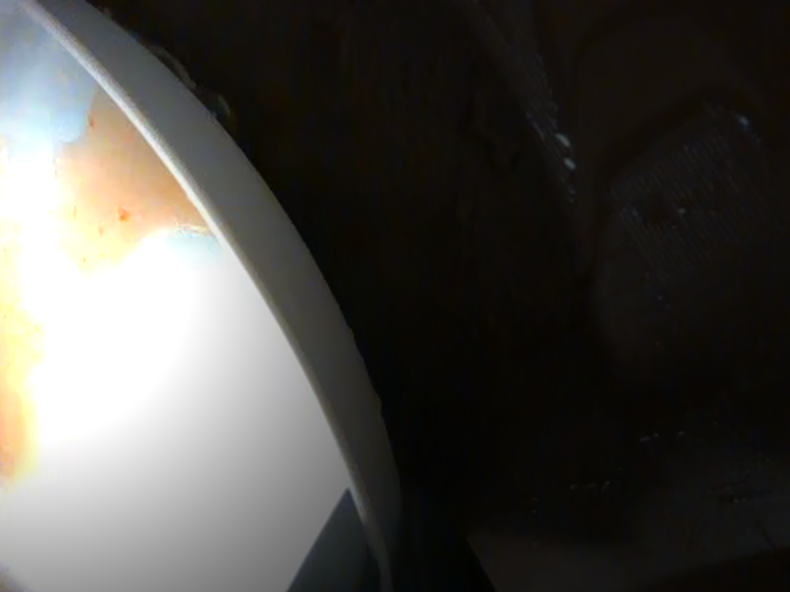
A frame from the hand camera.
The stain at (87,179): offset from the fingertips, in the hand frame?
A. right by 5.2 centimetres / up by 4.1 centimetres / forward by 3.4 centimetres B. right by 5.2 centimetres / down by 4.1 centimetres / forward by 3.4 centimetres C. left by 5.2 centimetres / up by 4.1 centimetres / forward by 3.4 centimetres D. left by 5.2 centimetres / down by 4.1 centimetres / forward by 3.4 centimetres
C. left by 5.2 centimetres / up by 4.1 centimetres / forward by 3.4 centimetres
